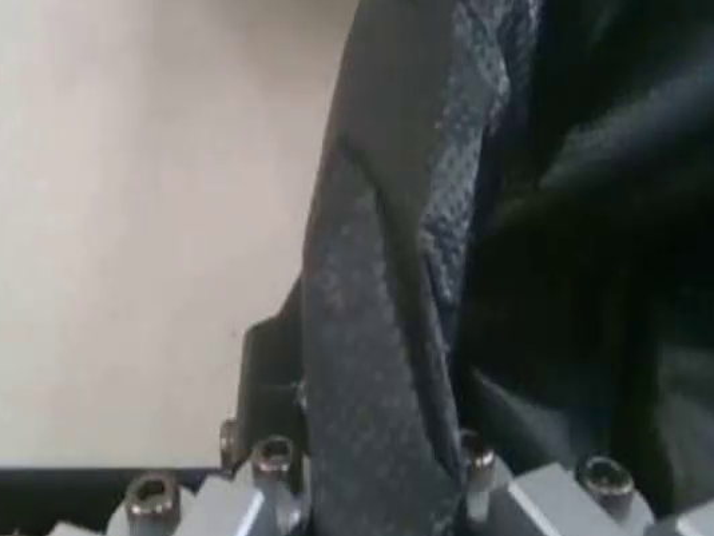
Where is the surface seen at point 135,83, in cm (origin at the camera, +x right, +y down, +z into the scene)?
(-14.2, -8.9, 40.3)

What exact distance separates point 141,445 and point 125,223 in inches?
6.67

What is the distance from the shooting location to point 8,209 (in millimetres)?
412

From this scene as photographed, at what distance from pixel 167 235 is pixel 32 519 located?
0.773 feet

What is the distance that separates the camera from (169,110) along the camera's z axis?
0.418 m

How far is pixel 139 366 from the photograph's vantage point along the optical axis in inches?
19.84

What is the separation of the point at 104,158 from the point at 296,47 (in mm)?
139

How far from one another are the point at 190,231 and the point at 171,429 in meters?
0.151

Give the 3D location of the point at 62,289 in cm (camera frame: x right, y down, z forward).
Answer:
(-21.4, 1.2, 45.1)

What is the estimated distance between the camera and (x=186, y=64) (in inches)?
16.06

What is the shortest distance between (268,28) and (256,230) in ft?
0.385

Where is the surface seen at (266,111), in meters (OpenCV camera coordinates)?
(-0.063, -0.080, 0.440)

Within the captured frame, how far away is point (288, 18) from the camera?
1.365ft

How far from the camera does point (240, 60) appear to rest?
419mm

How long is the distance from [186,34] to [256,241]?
0.132m

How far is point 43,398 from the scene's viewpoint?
48.9 centimetres

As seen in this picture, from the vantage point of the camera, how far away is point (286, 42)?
1.389 feet

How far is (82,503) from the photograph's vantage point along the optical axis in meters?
0.539
